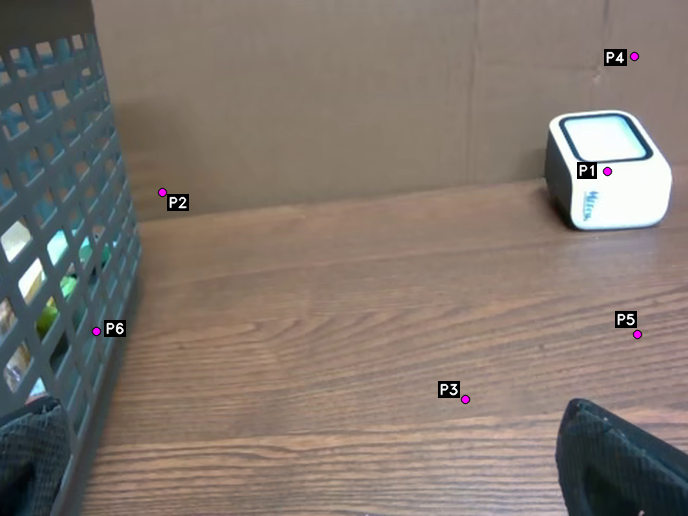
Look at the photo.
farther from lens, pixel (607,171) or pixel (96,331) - Pixel (607,171)
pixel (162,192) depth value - 0.624 meters
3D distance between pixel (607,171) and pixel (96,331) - 0.474 meters
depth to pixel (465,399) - 0.317 meters
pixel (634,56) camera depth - 0.568 meters
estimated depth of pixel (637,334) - 0.359 meters
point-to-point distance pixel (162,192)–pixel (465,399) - 0.488 meters
